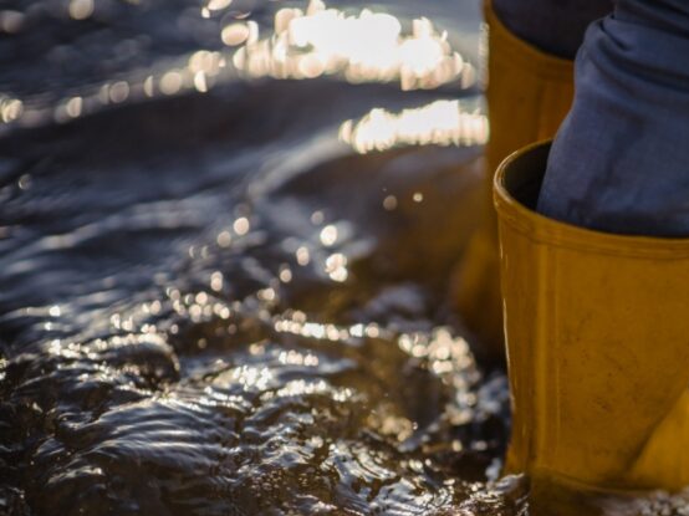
What's the camera's distance to the yellow rubber boot at pixel (x=603, y=342)?

Roughly 94.1 cm

